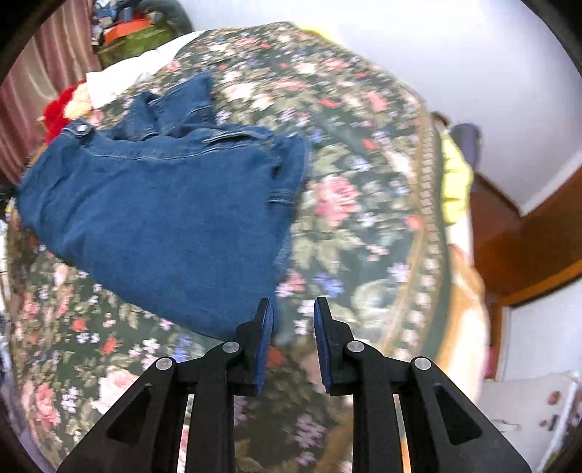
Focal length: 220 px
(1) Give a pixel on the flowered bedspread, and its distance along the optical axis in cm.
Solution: (363, 181), 23.5 cm
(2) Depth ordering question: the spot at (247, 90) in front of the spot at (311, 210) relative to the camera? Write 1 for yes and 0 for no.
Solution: 0
